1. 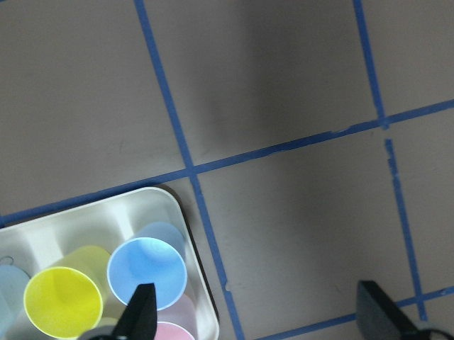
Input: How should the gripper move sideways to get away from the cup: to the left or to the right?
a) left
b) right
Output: b
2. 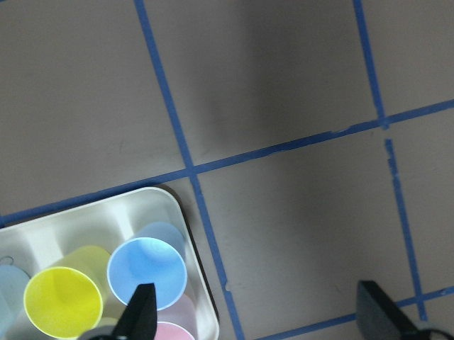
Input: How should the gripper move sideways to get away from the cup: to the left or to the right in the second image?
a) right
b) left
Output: a
